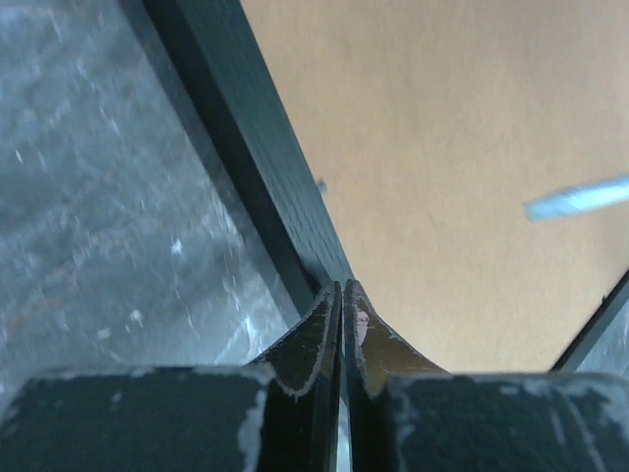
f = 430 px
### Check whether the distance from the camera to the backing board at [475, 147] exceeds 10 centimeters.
Yes

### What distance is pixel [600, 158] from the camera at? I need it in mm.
It's 275 millimeters away.

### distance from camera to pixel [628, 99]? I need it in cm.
The depth is 29.0 centimeters.

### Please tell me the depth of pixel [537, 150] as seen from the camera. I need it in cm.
Looks like 23.3 centimeters.

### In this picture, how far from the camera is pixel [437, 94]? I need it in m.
It's roughly 0.184 meters from the lens.

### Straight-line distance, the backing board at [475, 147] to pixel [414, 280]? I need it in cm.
My estimate is 7.3 centimeters.

